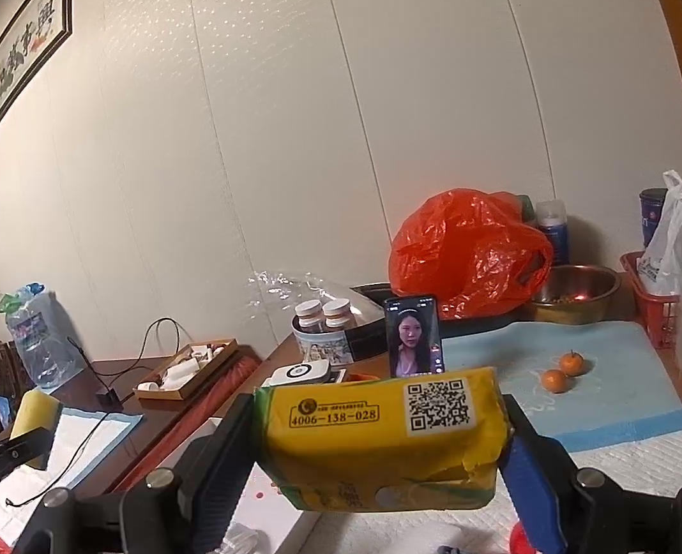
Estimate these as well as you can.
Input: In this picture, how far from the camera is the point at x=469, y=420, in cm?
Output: Somewhere near 9.0 cm.
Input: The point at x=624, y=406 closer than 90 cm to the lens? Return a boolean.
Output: true
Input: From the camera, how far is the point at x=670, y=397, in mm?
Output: 353 mm from the camera.
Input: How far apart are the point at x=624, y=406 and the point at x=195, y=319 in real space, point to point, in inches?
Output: Close to 45.7 in.
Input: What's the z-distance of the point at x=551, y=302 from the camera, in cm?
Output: 57.2 cm.
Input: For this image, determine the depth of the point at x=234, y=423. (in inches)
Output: The camera is 3.7 in from the point at x=234, y=423.
